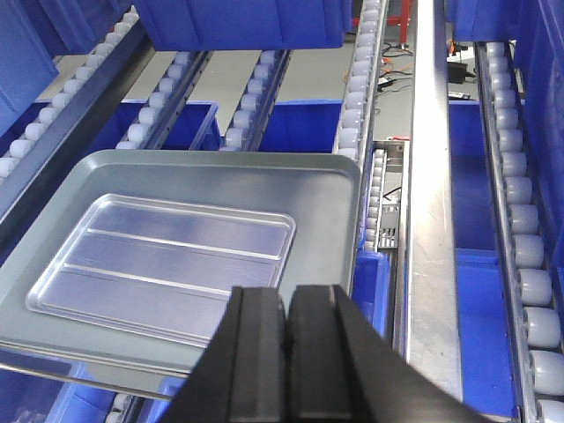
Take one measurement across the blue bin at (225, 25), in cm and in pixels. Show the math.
Real size ≈ 31.1 cm
Opposite edges: (144, 25), (350, 25)
Size in pixels = 350 − 144 = 206 px
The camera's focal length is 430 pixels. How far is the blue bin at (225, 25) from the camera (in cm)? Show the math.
Depth = focal length × real size / size in pixels = 430 × 31.1 / 206 = 64.9 cm
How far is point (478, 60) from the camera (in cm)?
58.5
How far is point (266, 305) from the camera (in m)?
0.10
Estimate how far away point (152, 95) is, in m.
0.63
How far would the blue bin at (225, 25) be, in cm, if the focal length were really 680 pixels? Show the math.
Depth = focal length × real size / size in pixels = 680 × 31.1 / 206 = 102.7 cm
